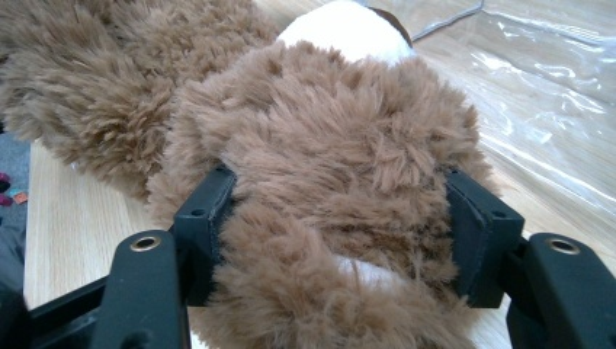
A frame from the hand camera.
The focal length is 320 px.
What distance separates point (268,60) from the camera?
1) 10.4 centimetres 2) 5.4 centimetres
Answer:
1) 10.4 centimetres
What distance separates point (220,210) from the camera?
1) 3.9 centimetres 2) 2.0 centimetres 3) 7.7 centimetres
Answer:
3) 7.7 centimetres
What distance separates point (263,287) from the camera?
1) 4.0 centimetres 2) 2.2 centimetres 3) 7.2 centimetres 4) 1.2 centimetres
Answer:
3) 7.2 centimetres
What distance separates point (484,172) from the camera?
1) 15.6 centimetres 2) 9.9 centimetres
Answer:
2) 9.9 centimetres
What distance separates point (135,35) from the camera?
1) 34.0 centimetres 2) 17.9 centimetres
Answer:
2) 17.9 centimetres
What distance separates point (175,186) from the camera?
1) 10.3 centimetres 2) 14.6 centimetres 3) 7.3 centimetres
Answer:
1) 10.3 centimetres
